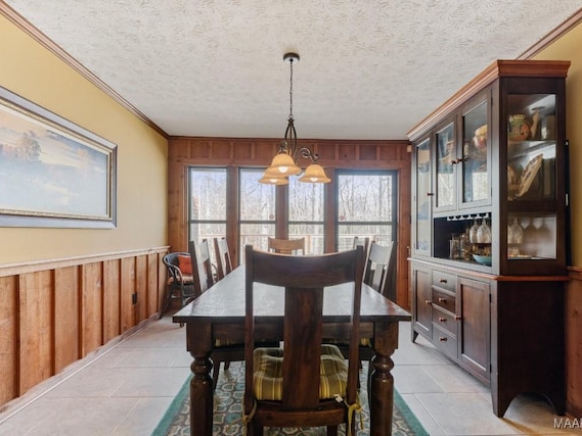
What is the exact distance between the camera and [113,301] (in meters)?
3.09

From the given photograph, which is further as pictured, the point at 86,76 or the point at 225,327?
the point at 86,76

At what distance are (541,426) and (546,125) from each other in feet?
6.05

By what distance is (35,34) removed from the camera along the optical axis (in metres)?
2.10

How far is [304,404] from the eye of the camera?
1.25 meters

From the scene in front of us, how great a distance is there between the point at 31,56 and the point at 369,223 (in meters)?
4.08

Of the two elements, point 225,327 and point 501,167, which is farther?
point 501,167

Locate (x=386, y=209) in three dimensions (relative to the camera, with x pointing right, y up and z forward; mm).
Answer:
(1426, 123, 4770)

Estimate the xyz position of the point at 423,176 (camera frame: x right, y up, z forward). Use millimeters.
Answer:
(1302, 411, 3115)

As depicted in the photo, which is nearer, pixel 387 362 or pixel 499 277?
pixel 387 362

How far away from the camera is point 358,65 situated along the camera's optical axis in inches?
98.9

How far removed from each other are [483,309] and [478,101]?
1407mm

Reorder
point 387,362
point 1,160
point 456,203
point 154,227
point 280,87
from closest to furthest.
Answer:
point 387,362 → point 1,160 → point 456,203 → point 280,87 → point 154,227

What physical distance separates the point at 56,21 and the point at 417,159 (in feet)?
10.1

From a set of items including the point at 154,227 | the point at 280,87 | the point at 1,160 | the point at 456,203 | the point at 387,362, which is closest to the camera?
the point at 387,362

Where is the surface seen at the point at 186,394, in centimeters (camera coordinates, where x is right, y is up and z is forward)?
(-72, -122, 219)

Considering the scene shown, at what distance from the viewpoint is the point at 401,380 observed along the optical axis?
243cm

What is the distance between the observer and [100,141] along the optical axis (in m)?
2.89

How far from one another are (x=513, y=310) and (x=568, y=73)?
5.09 ft

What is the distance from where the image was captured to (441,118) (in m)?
2.68

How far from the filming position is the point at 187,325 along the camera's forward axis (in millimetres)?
1410

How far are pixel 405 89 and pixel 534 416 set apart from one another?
265cm

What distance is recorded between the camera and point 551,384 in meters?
1.97
